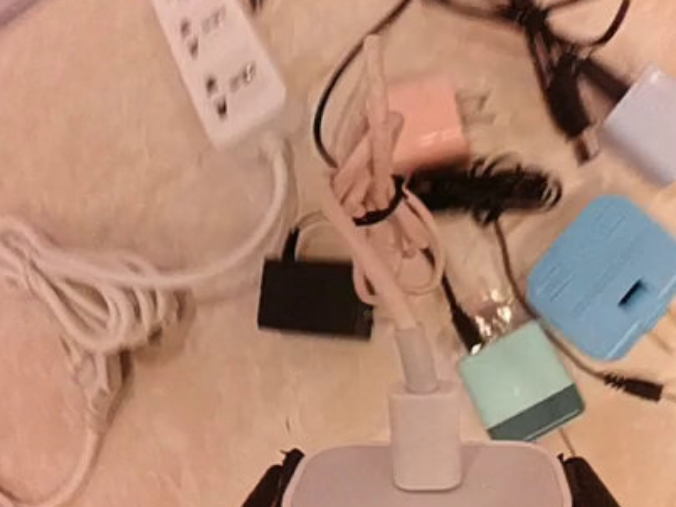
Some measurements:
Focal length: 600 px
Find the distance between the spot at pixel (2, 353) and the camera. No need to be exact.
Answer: Around 0.37 m
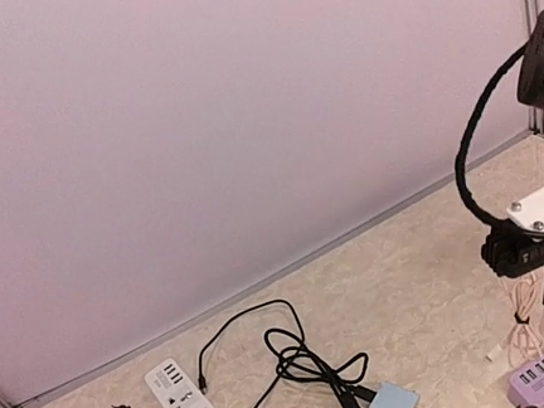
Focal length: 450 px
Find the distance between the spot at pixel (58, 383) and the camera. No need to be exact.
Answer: Around 0.63 m
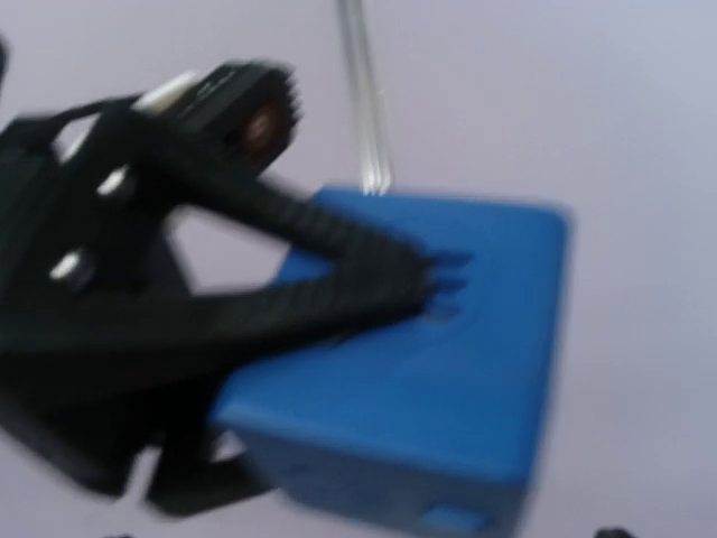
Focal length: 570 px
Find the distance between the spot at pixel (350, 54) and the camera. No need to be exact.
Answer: Around 0.72 m
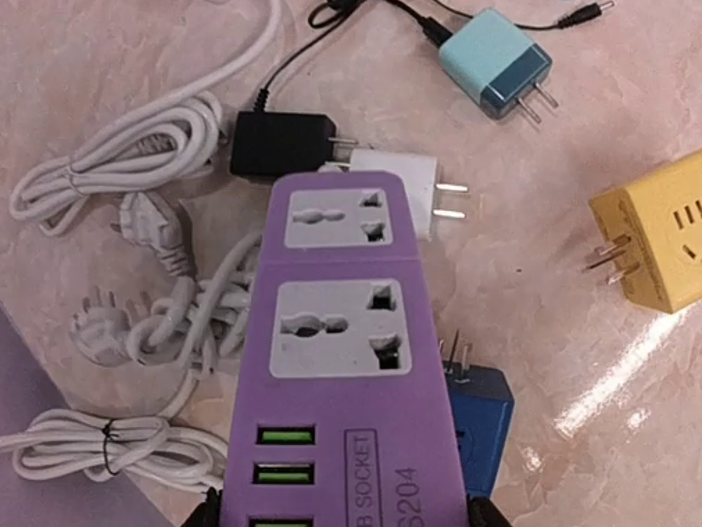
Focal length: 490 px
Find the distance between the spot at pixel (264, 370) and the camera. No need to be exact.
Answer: Around 0.10 m
